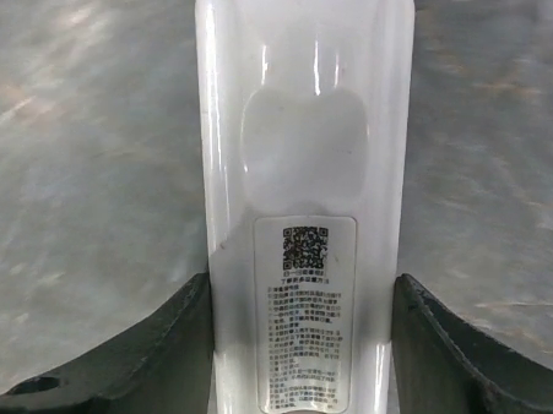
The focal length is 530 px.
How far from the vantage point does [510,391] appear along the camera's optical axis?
0.223 feet

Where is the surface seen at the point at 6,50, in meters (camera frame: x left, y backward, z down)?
(0.065, -0.133, -0.038)

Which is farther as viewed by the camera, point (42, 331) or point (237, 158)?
point (42, 331)

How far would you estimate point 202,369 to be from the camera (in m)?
0.12

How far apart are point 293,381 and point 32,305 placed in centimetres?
7.9

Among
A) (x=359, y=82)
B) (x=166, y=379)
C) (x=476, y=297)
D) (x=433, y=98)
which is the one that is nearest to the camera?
(x=166, y=379)

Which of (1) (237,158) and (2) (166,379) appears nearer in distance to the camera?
(2) (166,379)

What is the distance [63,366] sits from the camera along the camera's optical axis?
0.09 metres

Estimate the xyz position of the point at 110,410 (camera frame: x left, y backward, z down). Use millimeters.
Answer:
(20, -63, 24)

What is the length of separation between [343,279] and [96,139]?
0.240ft

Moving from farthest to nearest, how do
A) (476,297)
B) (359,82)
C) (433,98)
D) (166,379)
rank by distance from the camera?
1. (476,297)
2. (433,98)
3. (359,82)
4. (166,379)

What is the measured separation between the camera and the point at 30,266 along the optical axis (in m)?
0.15

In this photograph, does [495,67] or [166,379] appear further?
[495,67]

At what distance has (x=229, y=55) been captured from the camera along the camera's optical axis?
4.65 inches

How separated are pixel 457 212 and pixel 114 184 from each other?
3.80 inches

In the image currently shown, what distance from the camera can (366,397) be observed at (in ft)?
0.46

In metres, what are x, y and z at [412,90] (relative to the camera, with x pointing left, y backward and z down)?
(-0.036, -0.140, -0.031)

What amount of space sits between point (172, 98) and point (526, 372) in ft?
0.34

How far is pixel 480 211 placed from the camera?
15.1 centimetres

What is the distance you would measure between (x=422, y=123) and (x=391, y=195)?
28 millimetres

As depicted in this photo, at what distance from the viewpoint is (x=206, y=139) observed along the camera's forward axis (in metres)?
0.13

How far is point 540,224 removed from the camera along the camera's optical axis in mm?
154
